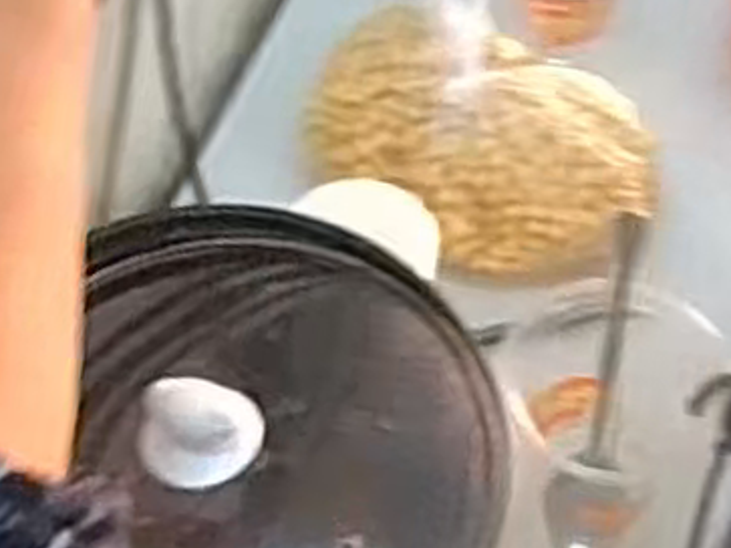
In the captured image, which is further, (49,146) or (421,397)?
(421,397)

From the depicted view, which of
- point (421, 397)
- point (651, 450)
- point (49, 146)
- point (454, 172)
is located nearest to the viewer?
point (49, 146)

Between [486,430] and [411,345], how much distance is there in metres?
0.051

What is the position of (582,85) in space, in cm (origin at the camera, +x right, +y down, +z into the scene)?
(11.3, -9.8, 76.2)

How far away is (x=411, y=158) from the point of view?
752mm

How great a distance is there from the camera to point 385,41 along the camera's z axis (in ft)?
2.547

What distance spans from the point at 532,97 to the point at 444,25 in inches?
2.40

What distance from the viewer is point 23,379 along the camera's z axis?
36.9 centimetres

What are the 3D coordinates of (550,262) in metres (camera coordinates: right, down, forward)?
(0.093, -0.006, 0.739)

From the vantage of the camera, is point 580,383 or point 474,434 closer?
point 474,434

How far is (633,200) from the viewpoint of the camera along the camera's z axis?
738mm

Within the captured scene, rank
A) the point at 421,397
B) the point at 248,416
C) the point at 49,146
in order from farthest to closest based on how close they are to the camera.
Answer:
the point at 421,397 → the point at 248,416 → the point at 49,146

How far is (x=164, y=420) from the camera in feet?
1.789

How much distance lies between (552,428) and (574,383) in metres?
0.022

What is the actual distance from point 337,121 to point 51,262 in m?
0.405

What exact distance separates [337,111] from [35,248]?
1.352ft

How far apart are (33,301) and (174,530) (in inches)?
11.79

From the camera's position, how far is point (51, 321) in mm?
375

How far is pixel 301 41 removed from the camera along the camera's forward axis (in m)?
0.856

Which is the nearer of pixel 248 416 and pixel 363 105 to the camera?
pixel 248 416

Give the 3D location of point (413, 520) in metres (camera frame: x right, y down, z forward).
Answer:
(0.020, 0.103, 0.620)

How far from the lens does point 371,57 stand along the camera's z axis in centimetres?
77.6

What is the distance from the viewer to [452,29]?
0.749 meters
